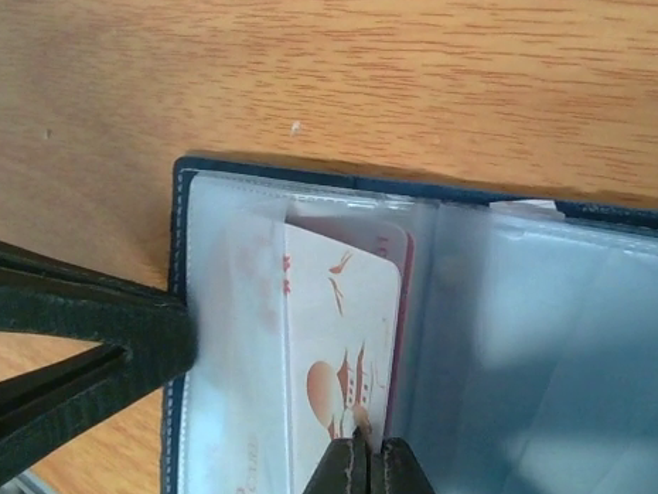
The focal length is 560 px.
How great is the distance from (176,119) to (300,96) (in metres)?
0.04

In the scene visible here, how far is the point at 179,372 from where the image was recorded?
0.14 m

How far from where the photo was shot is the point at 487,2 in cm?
9.9

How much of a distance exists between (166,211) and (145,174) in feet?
0.04

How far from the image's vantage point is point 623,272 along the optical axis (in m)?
0.08

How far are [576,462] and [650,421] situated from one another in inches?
0.56

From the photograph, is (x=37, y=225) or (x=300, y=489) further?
(x=37, y=225)

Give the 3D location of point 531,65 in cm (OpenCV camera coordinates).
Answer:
(3.5, -3.1, 9.5)

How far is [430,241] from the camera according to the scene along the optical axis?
10.3 cm

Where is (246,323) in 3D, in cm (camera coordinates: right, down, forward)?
(-1.9, 1.8, 12.9)

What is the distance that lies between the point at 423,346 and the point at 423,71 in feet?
0.17

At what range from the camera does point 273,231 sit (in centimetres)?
12.3

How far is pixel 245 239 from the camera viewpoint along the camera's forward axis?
0.424ft

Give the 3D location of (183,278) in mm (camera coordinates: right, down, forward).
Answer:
(-38, 8, 149)

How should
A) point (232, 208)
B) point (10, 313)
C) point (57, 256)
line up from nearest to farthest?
point (10, 313) < point (232, 208) < point (57, 256)

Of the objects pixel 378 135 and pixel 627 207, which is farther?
pixel 378 135

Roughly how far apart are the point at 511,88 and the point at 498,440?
63 millimetres

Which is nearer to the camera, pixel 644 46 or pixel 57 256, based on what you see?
pixel 644 46

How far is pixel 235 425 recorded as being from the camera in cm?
13.4

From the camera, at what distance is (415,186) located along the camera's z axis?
4.23 inches

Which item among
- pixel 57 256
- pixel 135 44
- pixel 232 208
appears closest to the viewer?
pixel 232 208

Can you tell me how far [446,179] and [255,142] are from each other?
0.164ft

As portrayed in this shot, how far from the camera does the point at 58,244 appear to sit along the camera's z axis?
188 millimetres
